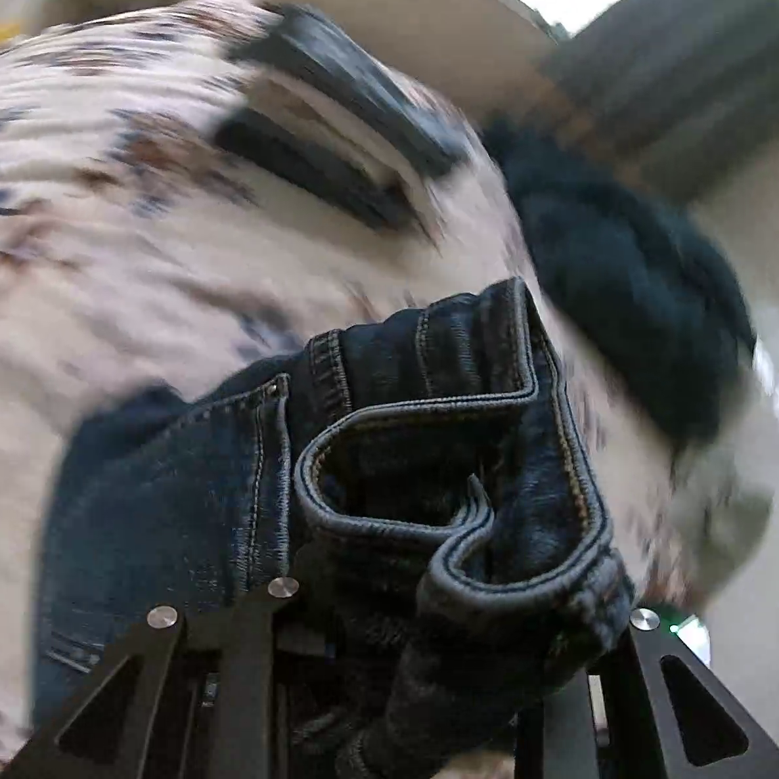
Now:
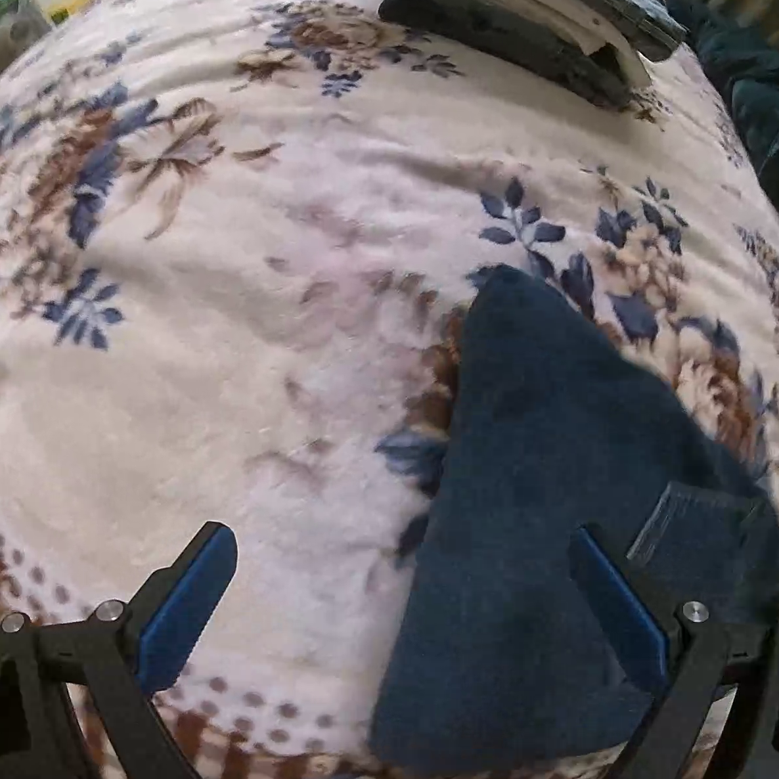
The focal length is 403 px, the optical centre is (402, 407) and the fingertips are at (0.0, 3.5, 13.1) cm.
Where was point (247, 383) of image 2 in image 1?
[37, 471]
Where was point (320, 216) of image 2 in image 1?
[109, 330]
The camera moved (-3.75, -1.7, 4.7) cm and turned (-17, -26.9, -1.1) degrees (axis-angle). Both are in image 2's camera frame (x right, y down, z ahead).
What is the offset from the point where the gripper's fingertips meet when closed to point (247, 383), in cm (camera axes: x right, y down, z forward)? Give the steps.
Same point in image 1: (37, 471)
Lens distortion: too large to triangulate
Depth: about 19.5 cm
Right of the camera: about -7.9 cm
Down from the camera: about -1.2 cm
From the fingertips = (right, down, depth) - fingertips = (-7.9, -1.2, 19.5) - (0.0, 3.5, 13.1) = (-7.9, -4.7, 6.4) cm
Between the fingers? no
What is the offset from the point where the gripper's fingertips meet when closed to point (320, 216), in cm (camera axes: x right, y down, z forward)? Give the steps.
Same point in image 1: (109, 330)
Lens distortion: too large to triangulate
Depth: about 22.1 cm
Right of the camera: about -5.0 cm
Down from the camera: about -11.6 cm
From the fingertips = (right, down, depth) - fingertips = (-5.0, -11.6, 22.1) - (0.0, 3.5, 13.1) = (-5.0, -15.1, 9.0) cm
Between the fingers? no
